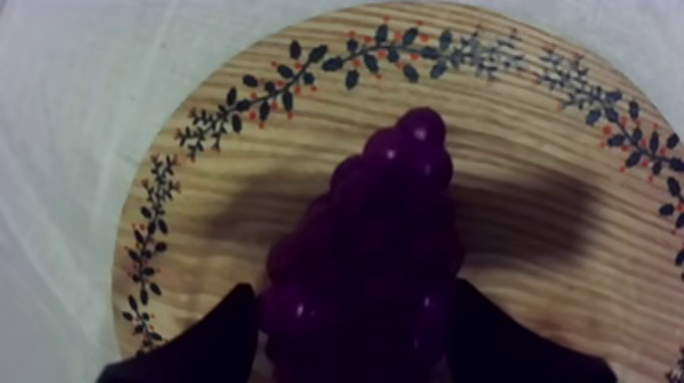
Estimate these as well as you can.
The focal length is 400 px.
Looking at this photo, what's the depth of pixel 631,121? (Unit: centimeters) 13.1 cm.
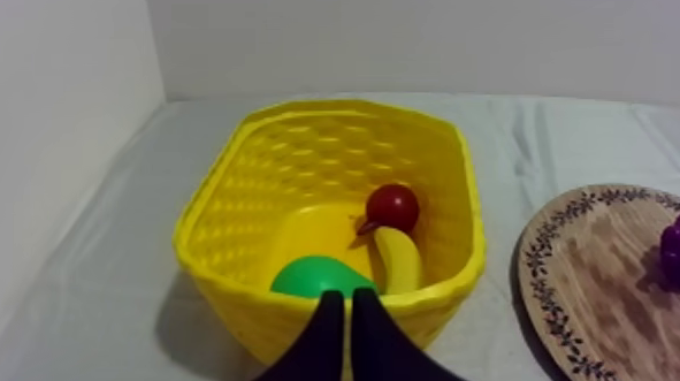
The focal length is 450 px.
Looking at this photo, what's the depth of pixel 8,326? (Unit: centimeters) 32.4 cm.
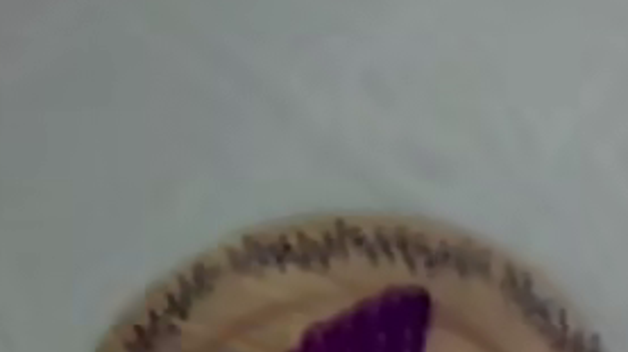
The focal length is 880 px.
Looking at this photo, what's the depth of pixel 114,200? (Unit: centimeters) 57.5 cm.
